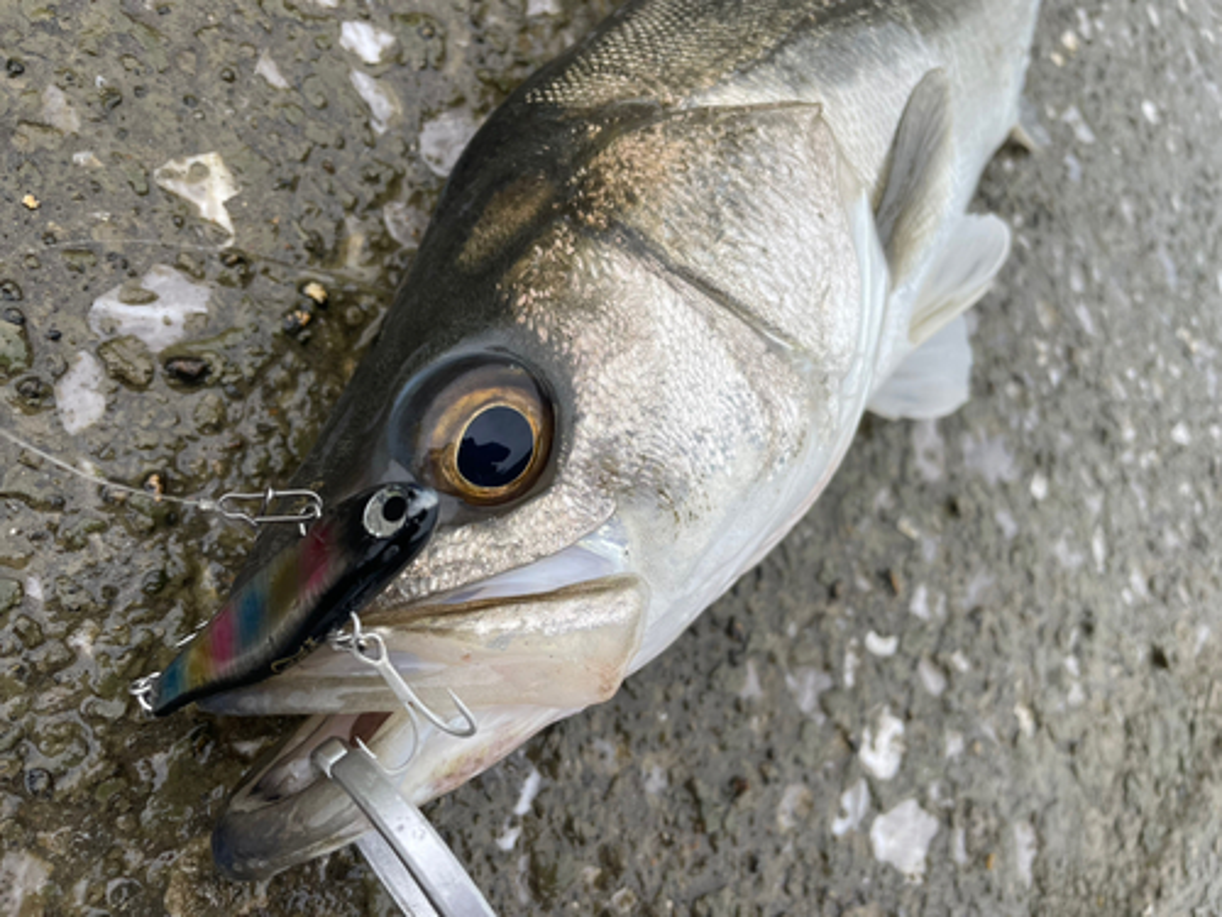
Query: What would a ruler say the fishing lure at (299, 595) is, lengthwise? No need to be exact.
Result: I'd guess 0.07 m.
